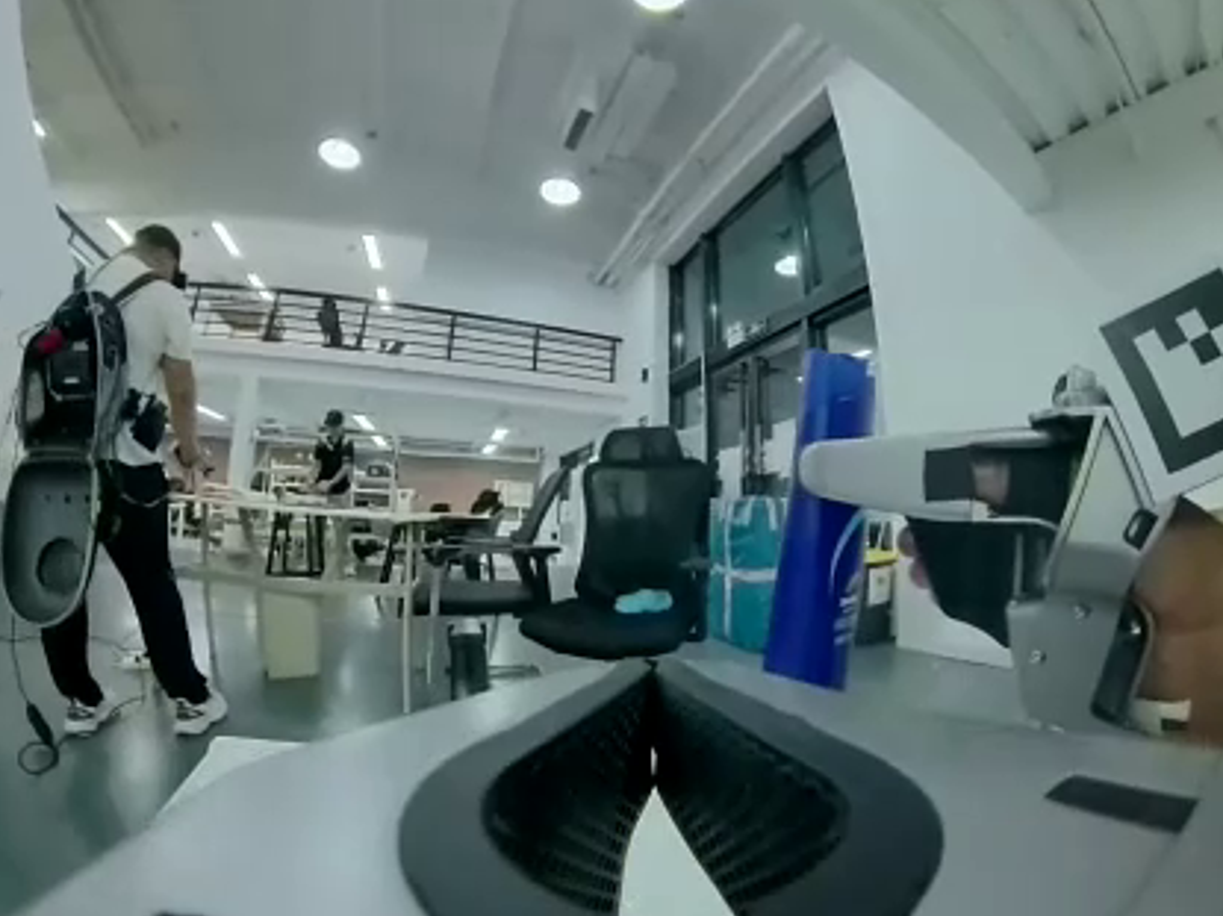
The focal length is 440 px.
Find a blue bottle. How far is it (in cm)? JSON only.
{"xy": [817, 516], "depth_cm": 19.1}
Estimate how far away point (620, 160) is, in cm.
506.4
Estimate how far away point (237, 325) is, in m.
4.684
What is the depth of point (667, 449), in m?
1.768
